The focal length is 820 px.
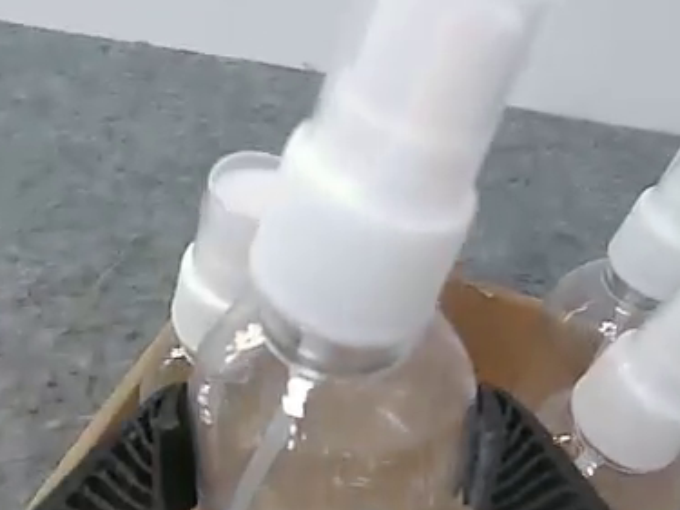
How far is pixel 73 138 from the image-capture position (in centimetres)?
41.0

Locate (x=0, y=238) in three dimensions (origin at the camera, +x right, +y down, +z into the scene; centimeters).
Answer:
(-14.5, -0.7, 35.7)

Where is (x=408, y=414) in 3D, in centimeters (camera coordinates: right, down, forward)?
(0.9, 2.0, 10.5)

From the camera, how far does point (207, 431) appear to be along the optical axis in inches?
4.46

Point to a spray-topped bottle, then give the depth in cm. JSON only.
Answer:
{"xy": [378, 245], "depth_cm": 8.3}

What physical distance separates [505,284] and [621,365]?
19.3cm

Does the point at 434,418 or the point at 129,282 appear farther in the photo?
the point at 129,282

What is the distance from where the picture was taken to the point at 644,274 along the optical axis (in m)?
0.193

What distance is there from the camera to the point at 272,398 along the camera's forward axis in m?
0.106

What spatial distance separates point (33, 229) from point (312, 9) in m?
0.189

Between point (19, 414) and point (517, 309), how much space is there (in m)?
0.178

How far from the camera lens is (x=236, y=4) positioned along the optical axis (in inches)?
17.74

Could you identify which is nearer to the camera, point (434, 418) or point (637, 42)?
point (434, 418)

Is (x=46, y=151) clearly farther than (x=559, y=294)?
Yes

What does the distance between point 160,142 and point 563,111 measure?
0.218 m

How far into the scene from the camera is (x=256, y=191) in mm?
154

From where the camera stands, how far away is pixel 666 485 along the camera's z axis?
174mm

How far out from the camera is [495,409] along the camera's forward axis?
0.119 m
